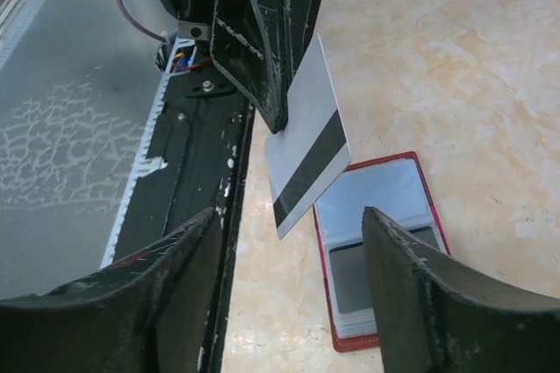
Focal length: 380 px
Straight-line distance, gripper fingertips to the card holder near column 383, row 183?

205 mm

